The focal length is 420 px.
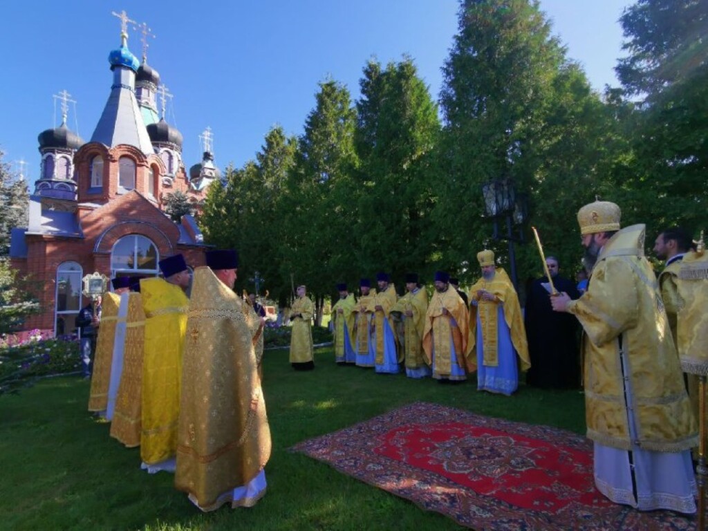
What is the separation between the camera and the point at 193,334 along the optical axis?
3.72 meters

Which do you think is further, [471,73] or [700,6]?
[471,73]

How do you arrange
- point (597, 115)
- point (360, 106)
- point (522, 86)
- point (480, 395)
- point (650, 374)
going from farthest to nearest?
point (360, 106)
point (522, 86)
point (597, 115)
point (480, 395)
point (650, 374)

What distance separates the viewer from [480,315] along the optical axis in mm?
7809

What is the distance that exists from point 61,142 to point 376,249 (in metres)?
46.3

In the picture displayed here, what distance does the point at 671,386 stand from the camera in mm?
3359

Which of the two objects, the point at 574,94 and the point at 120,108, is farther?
the point at 120,108

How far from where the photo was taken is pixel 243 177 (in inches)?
906

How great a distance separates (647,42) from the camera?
327 inches

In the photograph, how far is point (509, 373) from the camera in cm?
737

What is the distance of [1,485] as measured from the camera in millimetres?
4402

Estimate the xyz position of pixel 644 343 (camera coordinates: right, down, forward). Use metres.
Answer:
(2.35, 0.63, 3.41)

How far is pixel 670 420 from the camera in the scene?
3.29 meters

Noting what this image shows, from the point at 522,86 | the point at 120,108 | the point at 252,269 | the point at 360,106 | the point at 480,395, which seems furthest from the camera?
the point at 120,108

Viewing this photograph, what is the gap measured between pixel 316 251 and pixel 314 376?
788cm

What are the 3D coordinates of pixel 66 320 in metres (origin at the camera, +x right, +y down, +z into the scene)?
(-13.52, 2.58, 19.81)

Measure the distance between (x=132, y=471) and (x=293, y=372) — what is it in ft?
20.3

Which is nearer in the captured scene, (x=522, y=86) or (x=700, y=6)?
(x=700, y=6)

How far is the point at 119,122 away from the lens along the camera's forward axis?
27703 mm

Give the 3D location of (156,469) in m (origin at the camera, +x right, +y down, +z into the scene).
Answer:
(-2.14, 2.21, 4.57)

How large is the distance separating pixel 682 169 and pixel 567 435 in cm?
569

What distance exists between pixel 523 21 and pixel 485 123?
9.87ft

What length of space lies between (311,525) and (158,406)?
2071 mm
